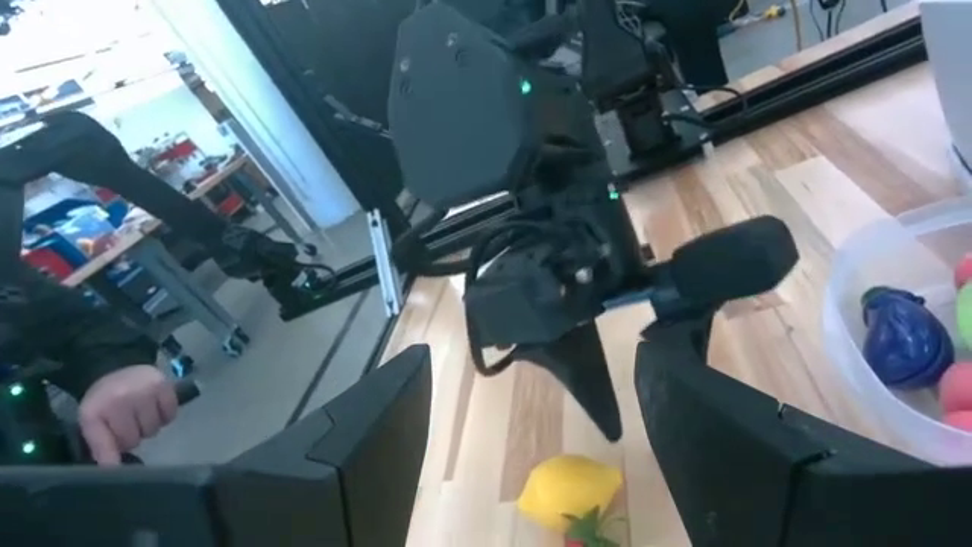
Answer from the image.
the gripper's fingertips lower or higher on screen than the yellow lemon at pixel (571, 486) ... higher
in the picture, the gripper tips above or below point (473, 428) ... above
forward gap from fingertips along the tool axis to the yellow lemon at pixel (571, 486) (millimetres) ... 124
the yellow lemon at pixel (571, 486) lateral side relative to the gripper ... right
